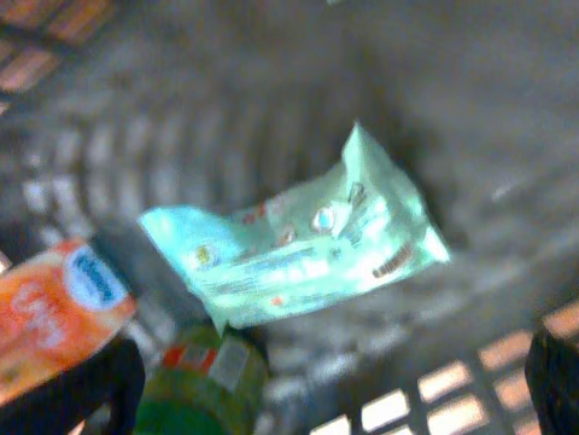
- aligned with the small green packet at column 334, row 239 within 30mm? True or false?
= true
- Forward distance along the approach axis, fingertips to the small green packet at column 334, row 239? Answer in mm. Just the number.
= 82
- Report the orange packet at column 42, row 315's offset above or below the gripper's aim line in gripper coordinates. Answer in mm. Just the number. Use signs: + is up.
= -46
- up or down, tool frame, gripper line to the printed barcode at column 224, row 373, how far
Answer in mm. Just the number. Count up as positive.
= -78
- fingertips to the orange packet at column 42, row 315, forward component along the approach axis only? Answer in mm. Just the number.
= 68
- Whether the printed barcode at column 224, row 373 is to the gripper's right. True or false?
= false
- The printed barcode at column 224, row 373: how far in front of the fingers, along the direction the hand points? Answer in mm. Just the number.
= 65
